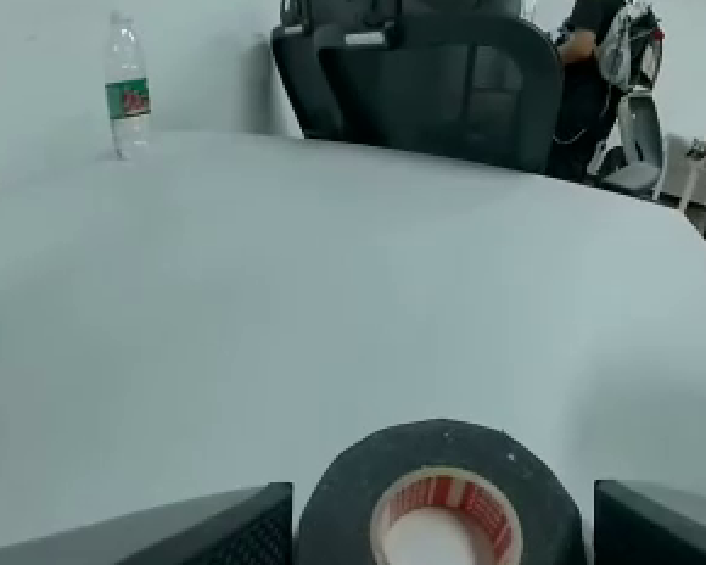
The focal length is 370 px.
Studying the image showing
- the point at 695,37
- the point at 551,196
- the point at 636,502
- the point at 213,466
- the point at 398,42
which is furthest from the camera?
the point at 695,37

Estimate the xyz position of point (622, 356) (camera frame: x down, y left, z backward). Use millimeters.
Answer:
(36, -131, -146)

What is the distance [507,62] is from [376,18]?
20.1 centimetres

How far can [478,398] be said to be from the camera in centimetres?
13.3

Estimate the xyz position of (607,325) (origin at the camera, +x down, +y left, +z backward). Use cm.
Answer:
(2.2, -13.8, -16.8)

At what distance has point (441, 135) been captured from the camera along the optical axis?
54.2 centimetres

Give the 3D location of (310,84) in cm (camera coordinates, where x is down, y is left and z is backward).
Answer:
(-55.9, 13.6, -100.7)

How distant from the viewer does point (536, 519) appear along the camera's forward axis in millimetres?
76

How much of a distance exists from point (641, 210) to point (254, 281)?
42.7 centimetres

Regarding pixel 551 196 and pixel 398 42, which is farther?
pixel 398 42

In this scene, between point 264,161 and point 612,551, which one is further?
point 264,161

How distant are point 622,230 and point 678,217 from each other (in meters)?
0.150

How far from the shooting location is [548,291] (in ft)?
0.655

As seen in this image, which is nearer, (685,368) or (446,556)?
(446,556)

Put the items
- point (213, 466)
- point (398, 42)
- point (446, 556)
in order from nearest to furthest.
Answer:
point (446, 556), point (213, 466), point (398, 42)

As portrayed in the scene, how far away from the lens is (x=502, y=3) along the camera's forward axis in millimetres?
382

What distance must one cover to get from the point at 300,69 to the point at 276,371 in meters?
1.073

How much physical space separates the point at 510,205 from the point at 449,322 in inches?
8.30

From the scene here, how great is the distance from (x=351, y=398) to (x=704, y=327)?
21.7 cm

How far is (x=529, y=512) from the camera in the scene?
0.078m

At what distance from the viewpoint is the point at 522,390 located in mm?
134

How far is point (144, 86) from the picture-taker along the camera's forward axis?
516 mm

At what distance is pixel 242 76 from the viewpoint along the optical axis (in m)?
1.050
